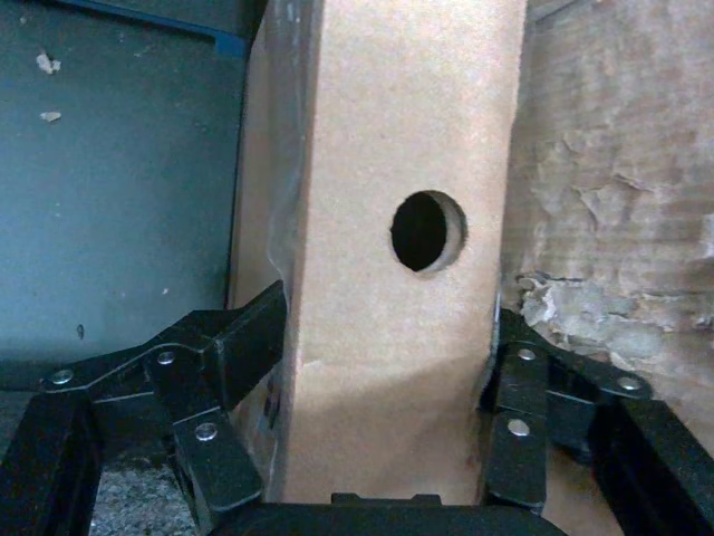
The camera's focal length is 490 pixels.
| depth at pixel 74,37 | 240 millimeters |
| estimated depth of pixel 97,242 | 249 millimeters |
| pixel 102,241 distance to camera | 250 millimeters |
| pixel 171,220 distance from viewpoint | 264 millimeters |
